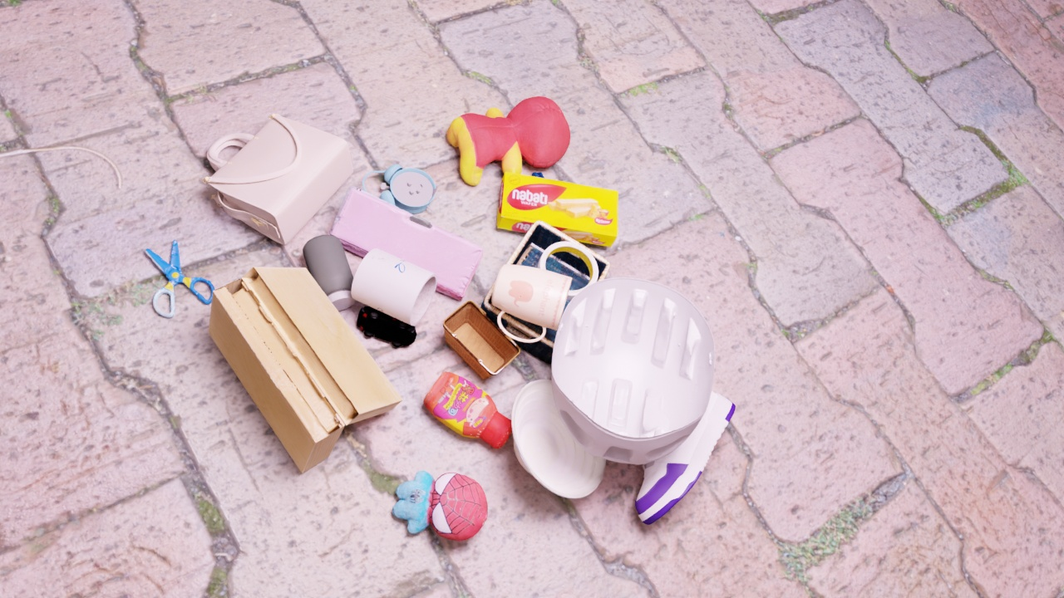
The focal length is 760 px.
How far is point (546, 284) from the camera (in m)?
1.18
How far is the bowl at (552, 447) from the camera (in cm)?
109.9
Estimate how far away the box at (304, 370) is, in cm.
103.5
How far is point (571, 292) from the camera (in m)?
1.17
